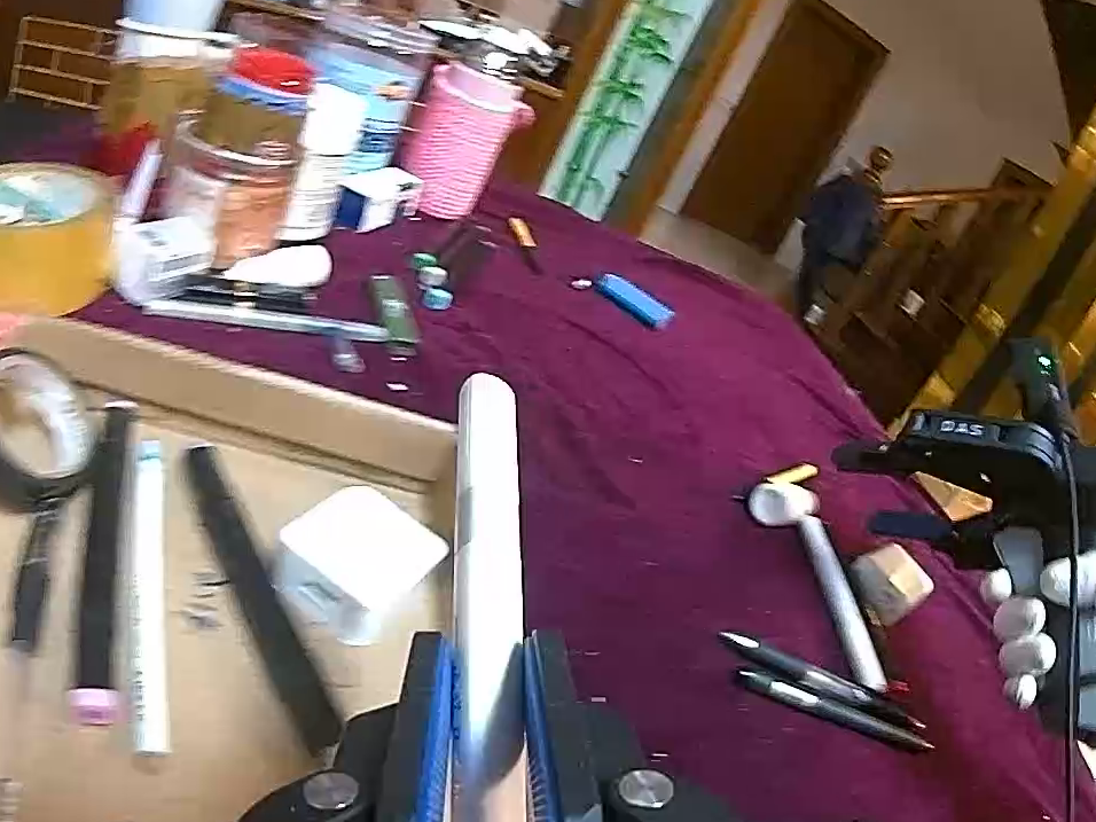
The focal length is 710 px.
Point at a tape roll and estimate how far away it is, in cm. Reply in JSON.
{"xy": [22, 234], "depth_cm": 27.8}
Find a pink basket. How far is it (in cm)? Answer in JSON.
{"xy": [468, 115], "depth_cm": 55.9}
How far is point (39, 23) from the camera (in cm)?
96.1
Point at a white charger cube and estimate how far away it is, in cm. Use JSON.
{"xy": [353, 555], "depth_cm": 24.6}
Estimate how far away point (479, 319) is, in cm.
49.8
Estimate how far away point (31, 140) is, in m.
0.958
